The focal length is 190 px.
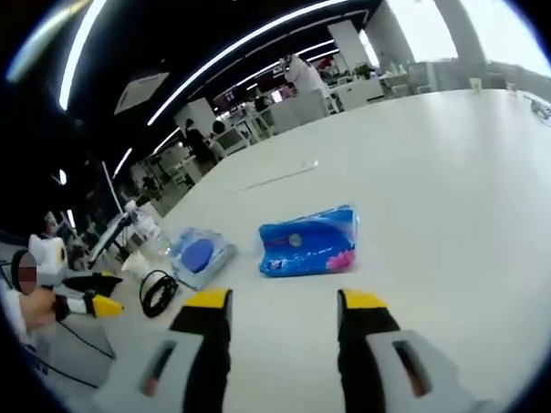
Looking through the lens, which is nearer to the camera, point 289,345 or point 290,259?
point 289,345

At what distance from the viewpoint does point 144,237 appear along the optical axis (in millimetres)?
423

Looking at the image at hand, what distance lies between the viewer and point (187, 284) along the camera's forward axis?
0.312 meters

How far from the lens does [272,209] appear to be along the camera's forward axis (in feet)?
1.278

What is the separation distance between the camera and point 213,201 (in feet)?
2.017

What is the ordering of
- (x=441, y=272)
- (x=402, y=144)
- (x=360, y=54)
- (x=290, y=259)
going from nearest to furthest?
(x=441, y=272) → (x=290, y=259) → (x=402, y=144) → (x=360, y=54)

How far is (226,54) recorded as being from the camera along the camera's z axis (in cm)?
304.7

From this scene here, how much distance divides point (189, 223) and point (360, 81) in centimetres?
314.2

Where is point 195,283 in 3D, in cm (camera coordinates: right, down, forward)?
(-13.9, 13.3, 29.1)

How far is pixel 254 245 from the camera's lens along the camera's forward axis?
318mm

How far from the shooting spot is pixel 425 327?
10.0 cm

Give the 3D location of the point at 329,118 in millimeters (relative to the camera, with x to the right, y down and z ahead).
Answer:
(262, -429, 838)

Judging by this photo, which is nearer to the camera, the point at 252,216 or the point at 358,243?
the point at 358,243

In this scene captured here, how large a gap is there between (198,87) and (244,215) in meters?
5.787

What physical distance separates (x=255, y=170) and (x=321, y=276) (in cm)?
52.1

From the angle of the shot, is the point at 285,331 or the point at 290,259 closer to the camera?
the point at 285,331

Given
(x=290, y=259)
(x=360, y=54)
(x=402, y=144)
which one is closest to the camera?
(x=290, y=259)

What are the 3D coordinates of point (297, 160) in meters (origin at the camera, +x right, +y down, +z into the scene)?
(0.064, -0.133, 0.542)

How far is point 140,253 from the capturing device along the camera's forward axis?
353 millimetres

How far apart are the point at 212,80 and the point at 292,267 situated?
20.258 ft

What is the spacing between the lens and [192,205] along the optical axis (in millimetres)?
707

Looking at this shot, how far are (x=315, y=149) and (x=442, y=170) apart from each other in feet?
1.273

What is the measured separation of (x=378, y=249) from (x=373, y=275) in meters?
0.036
